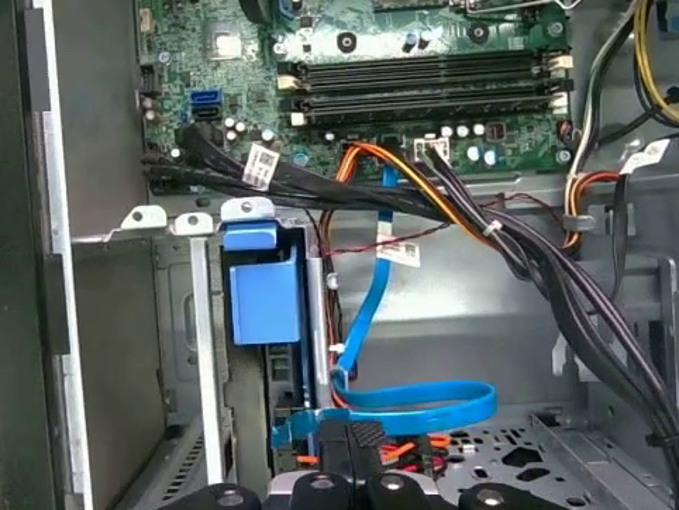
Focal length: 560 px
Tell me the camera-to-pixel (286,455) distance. Pixel (286,455) sits about 18.1 centimeters away.
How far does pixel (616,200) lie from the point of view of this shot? It's roughly 26.1 centimeters from the lens.
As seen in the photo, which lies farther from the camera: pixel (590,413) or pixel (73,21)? Pixel (590,413) lies farther out.
